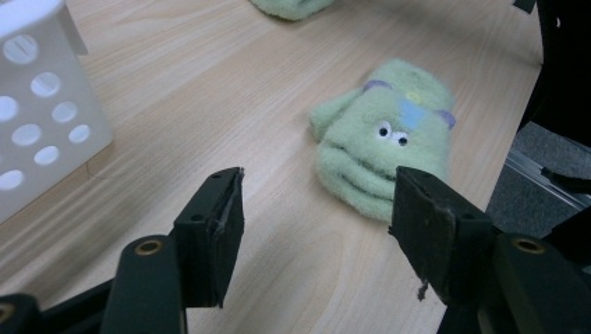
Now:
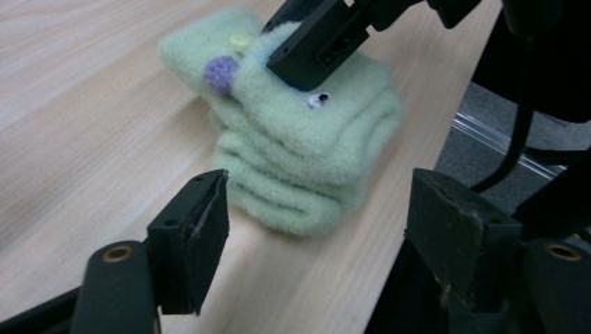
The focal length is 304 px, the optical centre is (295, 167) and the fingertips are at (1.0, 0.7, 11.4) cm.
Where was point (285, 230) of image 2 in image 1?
[378, 217]
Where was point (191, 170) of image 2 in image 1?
[292, 161]
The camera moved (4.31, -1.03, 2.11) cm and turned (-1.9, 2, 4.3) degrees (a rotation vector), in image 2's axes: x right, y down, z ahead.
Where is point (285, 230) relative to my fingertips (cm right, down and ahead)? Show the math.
Same point in image 1: (378, 217)
Lens distortion: small
Without the rotation = (378, 217) rotated by (1.9, -2, -4.3) degrees = (369, 200)
Parallax in x = 369 - 285 = 84 px
Pixels from centre = 369 - 295 = 74 px
Depth = (focal length * move right - pixels from centre * move ahead) / parallax = (304 * 4.31 - 74 * 2.11) / 84 = (1310.24 - 156.14) / 84 = 1154.1 / 84 = 13.7 cm
Right of the camera = (x - centre x) * depth / focal length = (285 - 295) * 13.7 / 304 = -0.5 cm
Down from the camera = (y - centre y) * depth / focal length = (230 - 167) * 13.7 / 304 = 2.8 cm
From the fingertips = (right, down, depth) - fingertips = (-0.5, 2.8, 13.7) - (1.0, 0.7, 11.4) = (-1.5, 2.1, 2.3) cm
Would the fingertips close on that exact spot? no
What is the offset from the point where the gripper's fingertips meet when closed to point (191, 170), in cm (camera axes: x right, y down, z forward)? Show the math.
Same point in image 1: (292, 161)
Lens distortion: small
Without the rotation = (292, 161) rotated by (1.9, -2, -4.3) degrees = (281, 152)
Parallax in x = 281 - 191 = 90 px
Pixels from centre = 281 - 295 = -14 px
Depth = (focal length * move right - pixels from centre * move ahead) / parallax = (304 * 4.31 - (-14) * 2.11) / 90 = (1310.24 - (-29.54)) / 90 = 1339.78 / 90 = 14.9 cm
Right of the camera = (x - centre x) * depth / focal length = (191 - 295) * 14.9 / 304 = -5.1 cm
Down from the camera = (y - centre y) * depth / focal length = (170 - 167) * 14.9 / 304 = 0.1 cm
From the fingertips = (right, down, depth) - fingertips = (-5.1, 0.1, 14.9) - (1.0, 0.7, 11.4) = (-6.1, -0.6, 3.5) cm
Would the fingertips close on that exact spot? no
